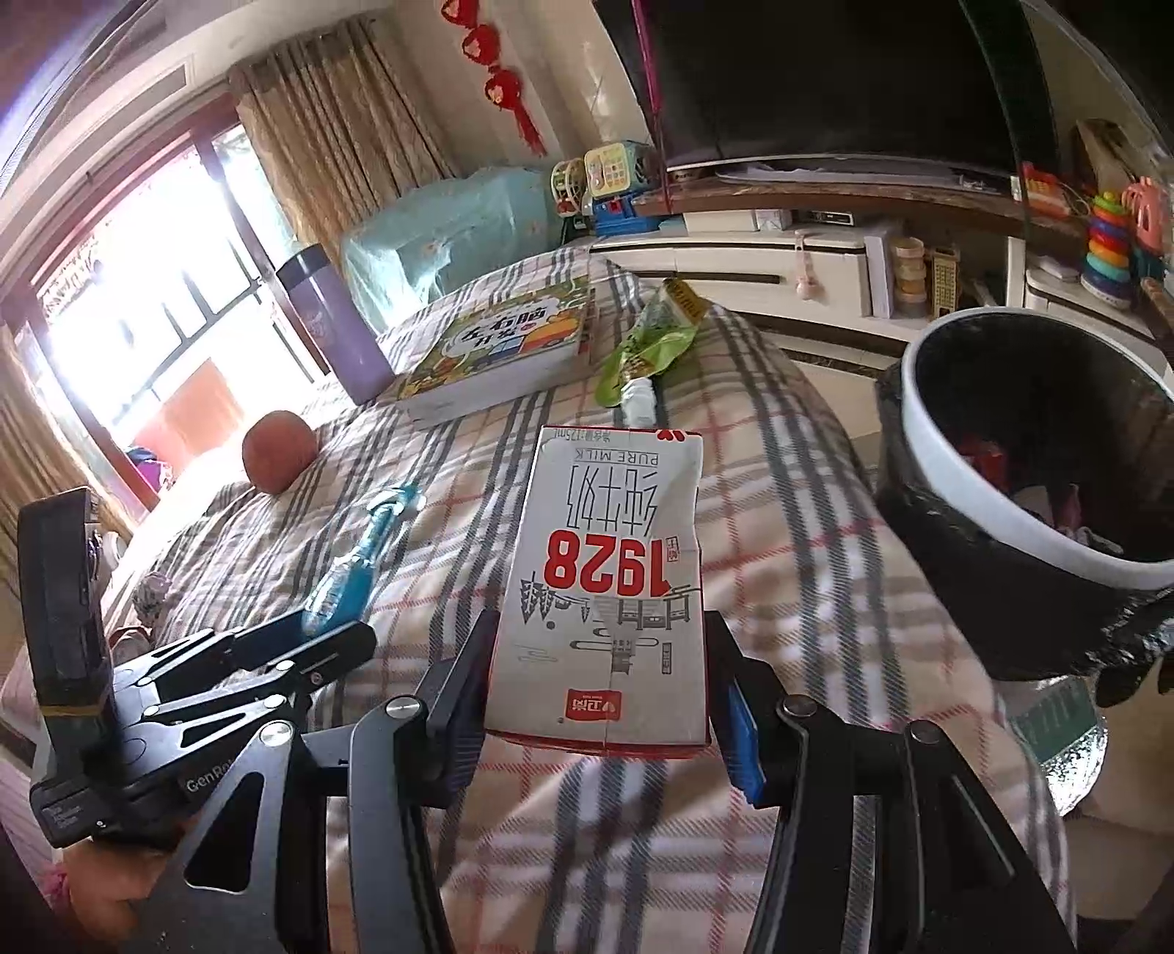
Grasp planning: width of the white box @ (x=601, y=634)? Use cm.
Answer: Approx. 4.6 cm.
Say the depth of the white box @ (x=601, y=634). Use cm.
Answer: Approx. 9.6 cm.
